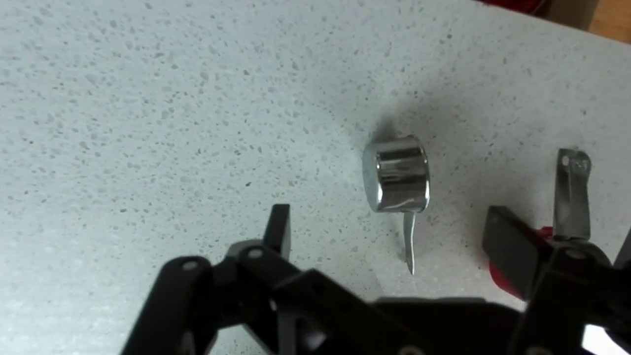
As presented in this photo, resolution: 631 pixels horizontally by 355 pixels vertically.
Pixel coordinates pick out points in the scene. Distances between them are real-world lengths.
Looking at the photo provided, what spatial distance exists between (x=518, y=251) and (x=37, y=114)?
0.837ft

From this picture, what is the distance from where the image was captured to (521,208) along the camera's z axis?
1.038 ft

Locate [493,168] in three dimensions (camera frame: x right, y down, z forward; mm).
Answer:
(143, -8, 296)

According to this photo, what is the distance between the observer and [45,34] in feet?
0.644

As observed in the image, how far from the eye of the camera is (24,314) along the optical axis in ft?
0.817

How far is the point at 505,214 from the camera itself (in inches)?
5.69

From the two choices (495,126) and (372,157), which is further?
(495,126)

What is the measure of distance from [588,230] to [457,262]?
0.326ft

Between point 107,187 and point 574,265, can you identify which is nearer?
point 574,265

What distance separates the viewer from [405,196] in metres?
0.226

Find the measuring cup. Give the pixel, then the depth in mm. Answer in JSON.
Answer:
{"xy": [398, 175], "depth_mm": 223}

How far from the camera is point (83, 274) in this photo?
248mm

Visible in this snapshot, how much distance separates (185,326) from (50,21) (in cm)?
19.8

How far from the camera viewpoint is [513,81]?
10.75 inches

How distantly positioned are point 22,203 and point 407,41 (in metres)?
0.266

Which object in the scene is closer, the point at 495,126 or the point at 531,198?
the point at 495,126

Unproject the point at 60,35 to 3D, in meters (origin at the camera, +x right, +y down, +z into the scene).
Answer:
(-0.141, -0.079, 0.198)

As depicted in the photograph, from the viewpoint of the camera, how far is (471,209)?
305 millimetres
